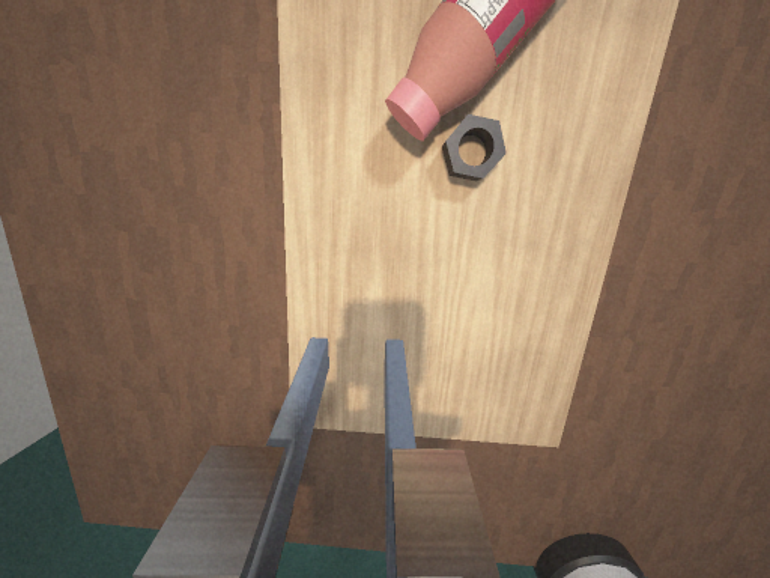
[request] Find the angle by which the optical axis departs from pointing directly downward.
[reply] 15 degrees
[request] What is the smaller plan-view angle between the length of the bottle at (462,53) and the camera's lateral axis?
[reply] 49 degrees
